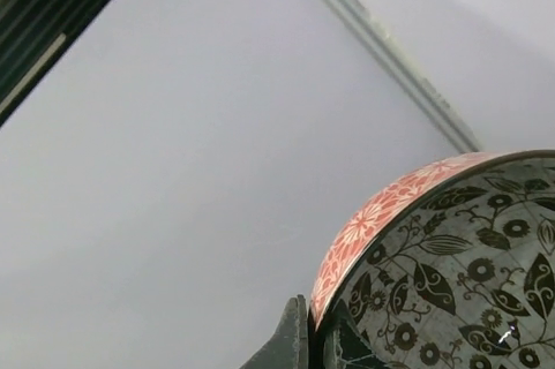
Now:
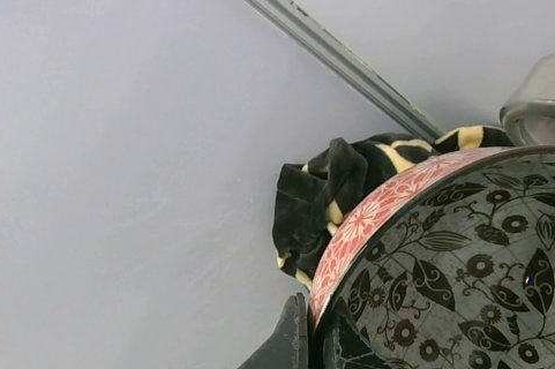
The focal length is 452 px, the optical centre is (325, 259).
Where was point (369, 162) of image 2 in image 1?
hidden
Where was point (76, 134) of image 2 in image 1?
[253, 167]
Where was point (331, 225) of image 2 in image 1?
hidden
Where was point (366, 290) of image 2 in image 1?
moved
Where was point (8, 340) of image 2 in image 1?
[160, 312]
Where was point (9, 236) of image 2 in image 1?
[185, 234]
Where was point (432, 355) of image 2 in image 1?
moved
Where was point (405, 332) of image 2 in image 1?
moved
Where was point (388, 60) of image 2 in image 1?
hidden
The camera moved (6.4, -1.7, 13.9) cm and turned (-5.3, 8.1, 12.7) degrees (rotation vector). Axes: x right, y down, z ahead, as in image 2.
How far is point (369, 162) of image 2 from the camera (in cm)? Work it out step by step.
Match in image 1: hidden, so can't triangulate
Estimated depth ≈ 57.5 cm
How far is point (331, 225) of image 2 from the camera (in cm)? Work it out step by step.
Match in image 1: hidden, so can't triangulate
Estimated depth ≈ 62.3 cm
